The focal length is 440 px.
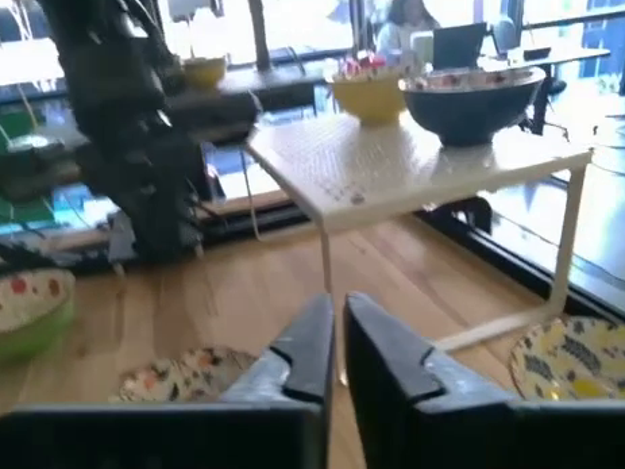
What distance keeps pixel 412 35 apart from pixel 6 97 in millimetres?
2590

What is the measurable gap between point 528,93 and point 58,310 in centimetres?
46.2

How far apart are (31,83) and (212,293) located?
3094 millimetres

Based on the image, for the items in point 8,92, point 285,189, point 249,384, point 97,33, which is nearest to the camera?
point 249,384

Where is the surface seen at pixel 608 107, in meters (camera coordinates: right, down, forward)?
(2.682, -1.152, 4.019)

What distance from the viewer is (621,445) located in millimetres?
36

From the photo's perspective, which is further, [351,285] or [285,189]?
[351,285]

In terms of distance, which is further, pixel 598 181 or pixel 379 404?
pixel 598 181

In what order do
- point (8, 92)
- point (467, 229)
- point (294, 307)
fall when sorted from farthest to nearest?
point (8, 92) → point (467, 229) → point (294, 307)

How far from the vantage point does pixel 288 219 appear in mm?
647

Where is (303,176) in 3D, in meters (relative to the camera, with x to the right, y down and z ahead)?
(-0.008, -0.049, 0.368)

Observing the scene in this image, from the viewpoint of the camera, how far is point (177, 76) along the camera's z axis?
1.060 metres

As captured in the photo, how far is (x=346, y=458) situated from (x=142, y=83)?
28.8 cm

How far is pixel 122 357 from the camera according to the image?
0.416 metres

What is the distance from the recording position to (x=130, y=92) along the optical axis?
0.942 ft

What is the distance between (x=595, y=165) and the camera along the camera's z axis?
3.024 m

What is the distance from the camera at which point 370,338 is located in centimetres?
7.9

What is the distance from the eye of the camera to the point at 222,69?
110.1 centimetres

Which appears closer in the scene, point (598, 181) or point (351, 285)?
point (351, 285)

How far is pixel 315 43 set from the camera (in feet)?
10.459

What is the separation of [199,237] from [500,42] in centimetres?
350.2

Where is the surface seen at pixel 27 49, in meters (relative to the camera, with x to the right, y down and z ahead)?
(-1.822, -1.182, 2.722)

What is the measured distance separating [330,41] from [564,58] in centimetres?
154.0
